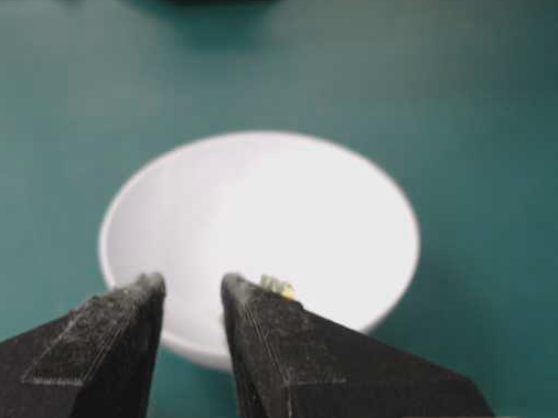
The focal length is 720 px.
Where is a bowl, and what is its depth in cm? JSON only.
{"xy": [260, 228], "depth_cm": 41.0}
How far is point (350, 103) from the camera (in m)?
0.522
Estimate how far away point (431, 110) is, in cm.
51.1
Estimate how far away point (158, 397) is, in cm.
36.6
